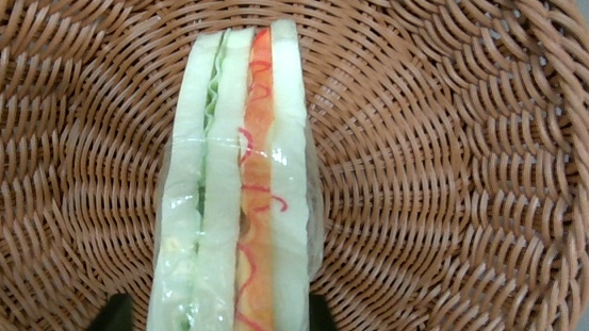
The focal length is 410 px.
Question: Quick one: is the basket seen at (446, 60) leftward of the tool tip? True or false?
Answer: False

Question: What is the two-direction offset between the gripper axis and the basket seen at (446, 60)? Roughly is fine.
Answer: 10 centimetres right, then 10 centimetres up

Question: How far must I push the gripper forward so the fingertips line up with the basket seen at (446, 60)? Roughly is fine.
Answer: About 4 centimetres

